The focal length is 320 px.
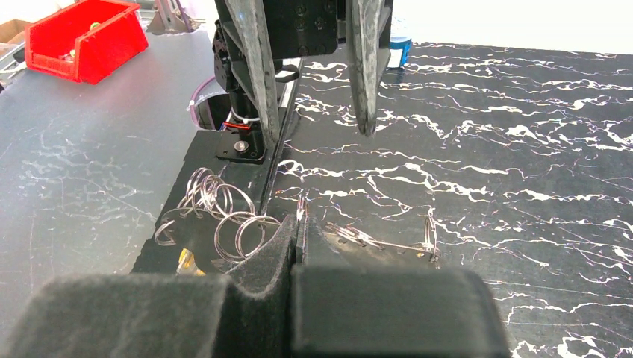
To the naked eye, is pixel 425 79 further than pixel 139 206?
Yes

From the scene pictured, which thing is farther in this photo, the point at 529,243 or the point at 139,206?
the point at 139,206

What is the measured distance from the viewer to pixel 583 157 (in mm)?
457

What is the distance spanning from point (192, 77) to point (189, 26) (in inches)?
7.47

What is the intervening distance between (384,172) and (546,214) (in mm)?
205

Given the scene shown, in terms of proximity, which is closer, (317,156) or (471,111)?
(317,156)

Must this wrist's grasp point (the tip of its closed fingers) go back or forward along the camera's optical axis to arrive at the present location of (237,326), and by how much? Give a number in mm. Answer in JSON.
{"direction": "back", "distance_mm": 109}

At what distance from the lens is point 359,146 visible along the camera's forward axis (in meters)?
0.471

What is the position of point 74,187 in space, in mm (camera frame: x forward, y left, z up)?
(424, 322, -7)

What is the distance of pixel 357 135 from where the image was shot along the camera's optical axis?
0.486 meters

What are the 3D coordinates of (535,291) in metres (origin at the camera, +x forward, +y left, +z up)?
(0.337, -0.230, -0.115)

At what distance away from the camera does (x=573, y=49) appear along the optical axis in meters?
0.643

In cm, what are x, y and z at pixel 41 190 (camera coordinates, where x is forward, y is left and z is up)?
(42.2, 36.3, -1.1)

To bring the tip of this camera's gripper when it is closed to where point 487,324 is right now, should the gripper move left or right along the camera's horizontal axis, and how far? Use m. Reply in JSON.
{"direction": "right", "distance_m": 0.024}

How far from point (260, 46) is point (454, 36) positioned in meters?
0.668

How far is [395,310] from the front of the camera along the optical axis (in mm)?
31

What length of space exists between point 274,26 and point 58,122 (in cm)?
50.9

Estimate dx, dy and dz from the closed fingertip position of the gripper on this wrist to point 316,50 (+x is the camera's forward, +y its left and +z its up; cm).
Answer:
(3.5, -0.8, 9.3)

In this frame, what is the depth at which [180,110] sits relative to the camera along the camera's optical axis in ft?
1.709

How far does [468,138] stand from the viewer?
1.580ft

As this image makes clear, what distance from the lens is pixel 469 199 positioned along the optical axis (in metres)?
0.411

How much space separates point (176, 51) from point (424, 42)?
49.9cm

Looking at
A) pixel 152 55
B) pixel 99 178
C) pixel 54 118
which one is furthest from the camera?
pixel 152 55

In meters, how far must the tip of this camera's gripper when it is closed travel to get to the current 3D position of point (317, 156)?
0.314

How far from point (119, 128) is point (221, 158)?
0.603ft

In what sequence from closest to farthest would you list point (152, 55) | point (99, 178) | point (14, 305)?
point (14, 305) < point (99, 178) < point (152, 55)

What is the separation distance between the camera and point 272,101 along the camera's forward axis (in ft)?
0.423
